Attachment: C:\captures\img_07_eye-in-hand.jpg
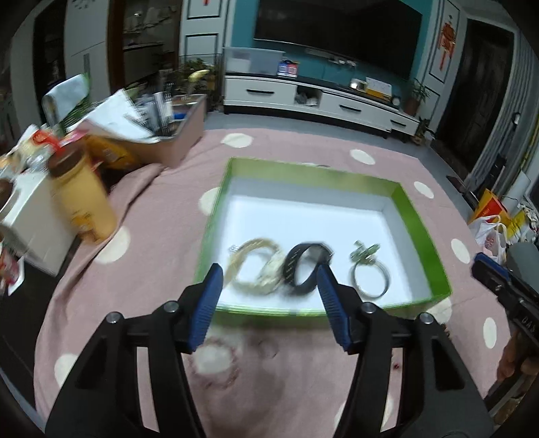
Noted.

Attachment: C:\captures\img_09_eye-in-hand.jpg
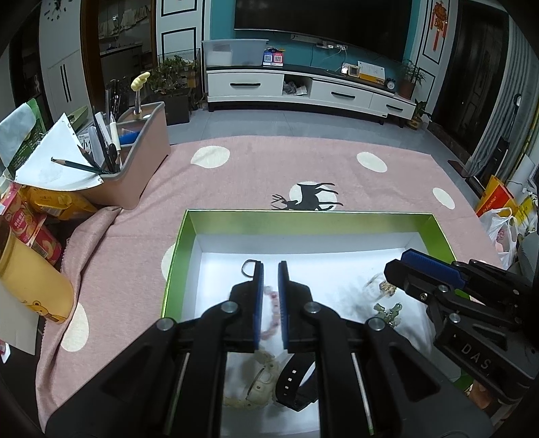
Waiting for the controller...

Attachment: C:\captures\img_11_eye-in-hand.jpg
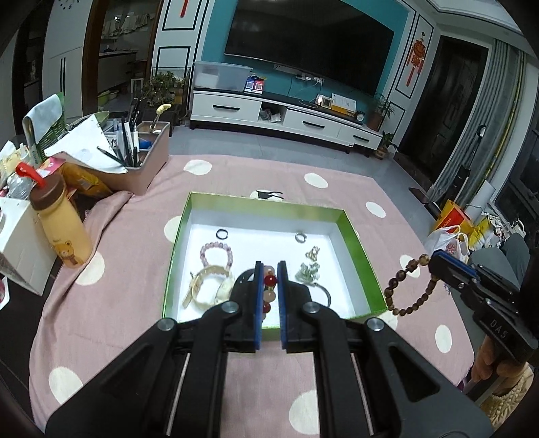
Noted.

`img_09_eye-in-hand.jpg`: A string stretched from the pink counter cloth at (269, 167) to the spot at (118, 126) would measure 275 mm.
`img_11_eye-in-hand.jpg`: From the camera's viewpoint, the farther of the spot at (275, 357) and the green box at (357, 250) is the green box at (357, 250).
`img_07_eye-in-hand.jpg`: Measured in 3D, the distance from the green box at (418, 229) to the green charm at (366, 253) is 87 mm.
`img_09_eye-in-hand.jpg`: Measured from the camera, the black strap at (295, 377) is 113 mm away.
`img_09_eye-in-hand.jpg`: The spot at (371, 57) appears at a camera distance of 1382 mm.
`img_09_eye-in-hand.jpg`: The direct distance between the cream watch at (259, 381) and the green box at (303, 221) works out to 140 mm.
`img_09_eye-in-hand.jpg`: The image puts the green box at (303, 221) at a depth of 188 mm.
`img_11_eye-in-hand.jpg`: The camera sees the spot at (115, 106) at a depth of 1913 mm.
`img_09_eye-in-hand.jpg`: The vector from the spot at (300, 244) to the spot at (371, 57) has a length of 2197 mm.
